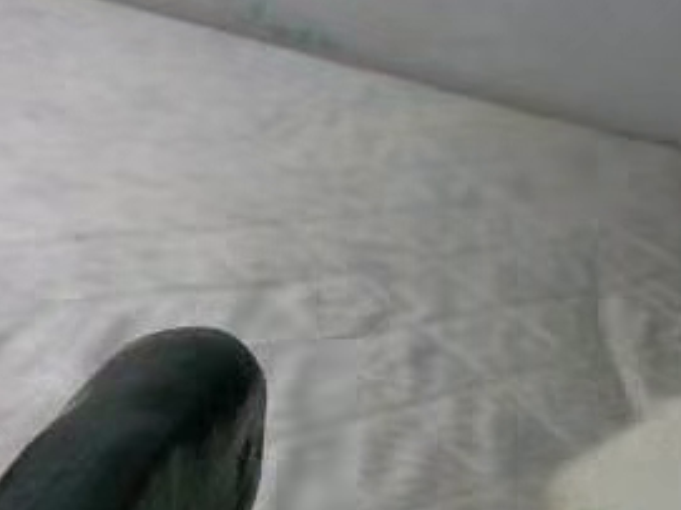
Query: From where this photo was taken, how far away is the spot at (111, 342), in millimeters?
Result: 769 mm
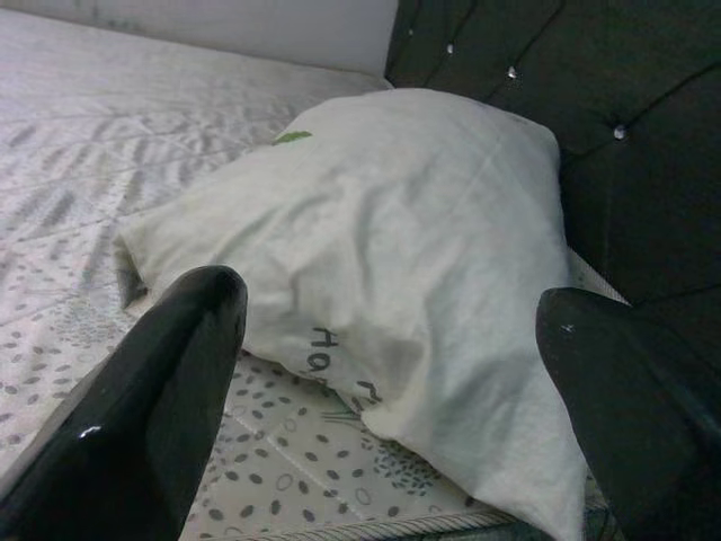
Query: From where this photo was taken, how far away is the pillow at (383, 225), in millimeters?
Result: 298 mm
